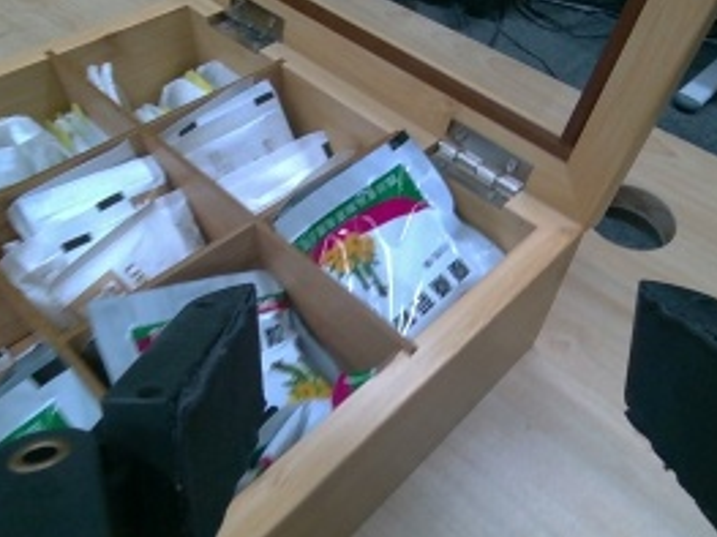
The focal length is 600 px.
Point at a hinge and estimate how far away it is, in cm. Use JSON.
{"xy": [470, 156], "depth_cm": 22.5}
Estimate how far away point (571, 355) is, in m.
0.261
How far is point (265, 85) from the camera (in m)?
0.254
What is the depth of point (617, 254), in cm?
30.0
